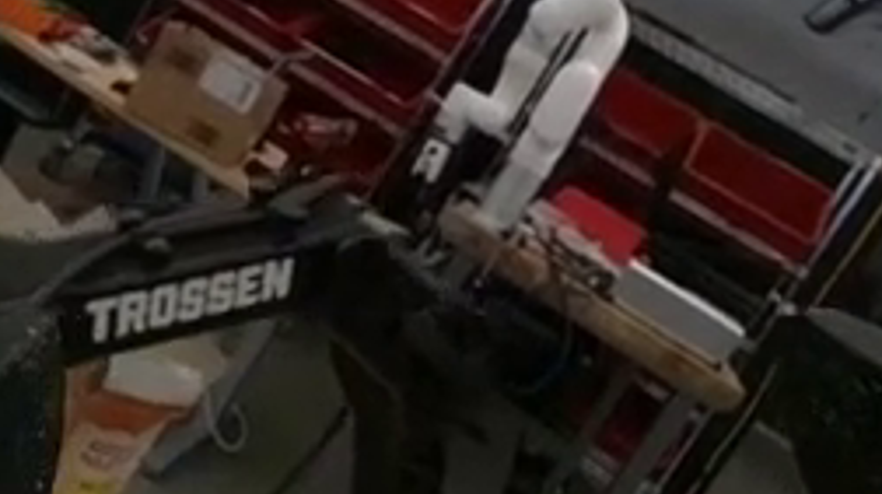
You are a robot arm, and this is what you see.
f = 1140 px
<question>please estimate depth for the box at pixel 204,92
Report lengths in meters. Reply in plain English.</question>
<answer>In this image, the depth of the box at pixel 204,92 is roughly 2.93 metres.</answer>
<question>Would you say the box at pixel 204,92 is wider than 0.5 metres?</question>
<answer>No</answer>
